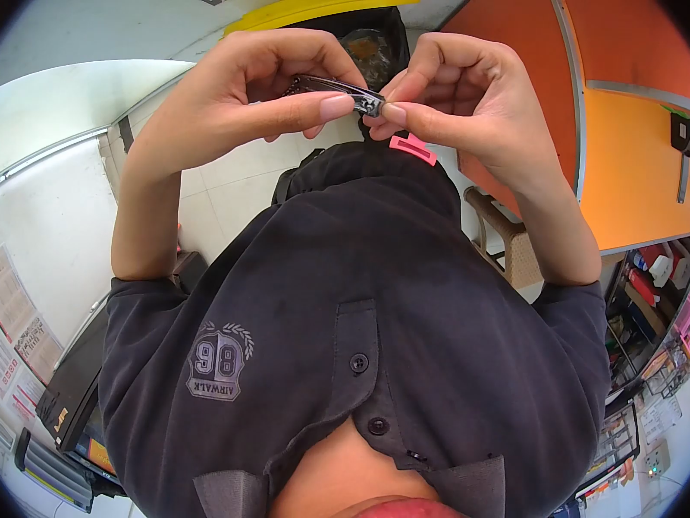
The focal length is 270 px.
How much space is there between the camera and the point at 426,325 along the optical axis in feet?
0.52

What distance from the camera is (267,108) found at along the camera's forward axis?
0.309ft

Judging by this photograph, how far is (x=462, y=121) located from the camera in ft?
0.33

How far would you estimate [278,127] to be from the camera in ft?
0.33

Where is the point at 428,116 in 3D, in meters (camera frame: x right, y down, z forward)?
(0.037, -0.064, 0.101)

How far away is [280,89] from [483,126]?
10.9 cm

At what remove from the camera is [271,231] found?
223 millimetres

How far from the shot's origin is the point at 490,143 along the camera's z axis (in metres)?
0.10

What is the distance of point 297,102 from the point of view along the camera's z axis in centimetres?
9.5

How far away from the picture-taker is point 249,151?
1.22 meters

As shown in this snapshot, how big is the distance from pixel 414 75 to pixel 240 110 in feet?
0.27

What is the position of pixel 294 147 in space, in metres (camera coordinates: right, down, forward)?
(-0.251, -0.557, 1.221)

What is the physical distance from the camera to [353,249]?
200 mm

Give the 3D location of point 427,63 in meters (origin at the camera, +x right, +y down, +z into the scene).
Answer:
(0.040, -0.094, 0.097)
